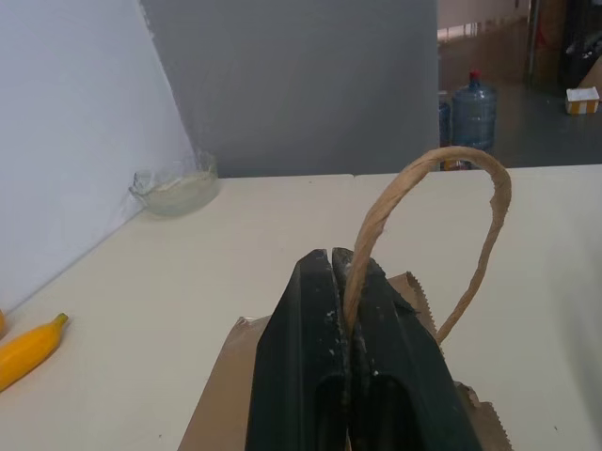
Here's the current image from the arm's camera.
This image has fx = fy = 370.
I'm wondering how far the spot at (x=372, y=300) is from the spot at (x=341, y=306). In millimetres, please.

About 6 mm apart.

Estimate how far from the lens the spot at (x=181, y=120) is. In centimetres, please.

80.8 cm from the camera.

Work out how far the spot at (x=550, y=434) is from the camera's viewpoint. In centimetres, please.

Around 24.4 cm.

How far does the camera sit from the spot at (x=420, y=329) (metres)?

About 0.064 m from the camera.

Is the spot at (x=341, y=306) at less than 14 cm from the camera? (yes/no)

yes

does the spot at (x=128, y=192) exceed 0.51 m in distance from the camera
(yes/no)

yes

